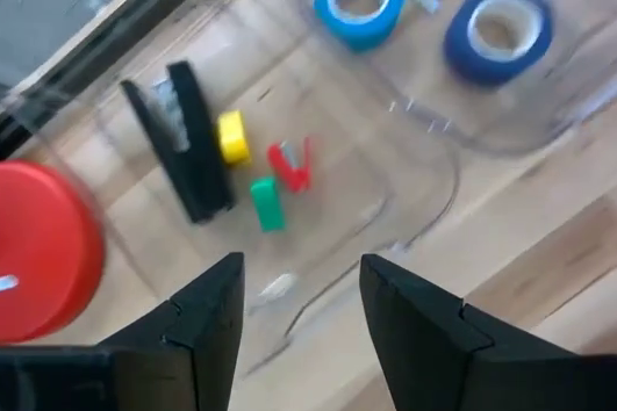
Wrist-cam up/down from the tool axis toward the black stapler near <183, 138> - up
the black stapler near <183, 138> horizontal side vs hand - left
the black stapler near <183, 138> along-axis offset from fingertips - 18.4 centimeters
